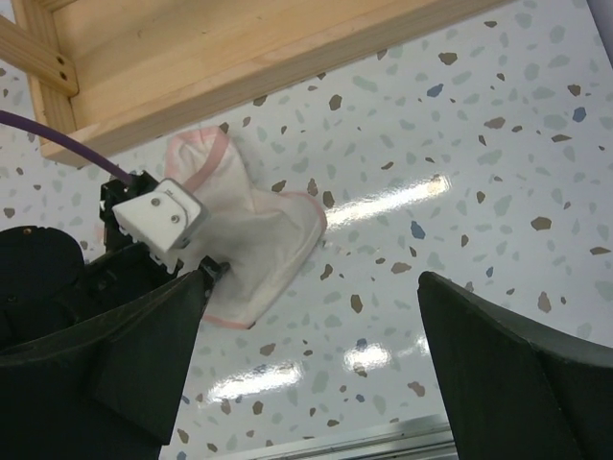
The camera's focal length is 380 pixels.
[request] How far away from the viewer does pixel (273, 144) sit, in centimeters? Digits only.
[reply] 44.8
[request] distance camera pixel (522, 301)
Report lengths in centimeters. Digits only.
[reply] 37.8
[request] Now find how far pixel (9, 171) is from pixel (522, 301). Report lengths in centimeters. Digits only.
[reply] 67.2
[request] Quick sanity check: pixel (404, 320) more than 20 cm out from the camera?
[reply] Yes
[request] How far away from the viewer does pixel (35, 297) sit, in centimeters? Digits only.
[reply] 22.9
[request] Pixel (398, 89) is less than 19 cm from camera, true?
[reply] No
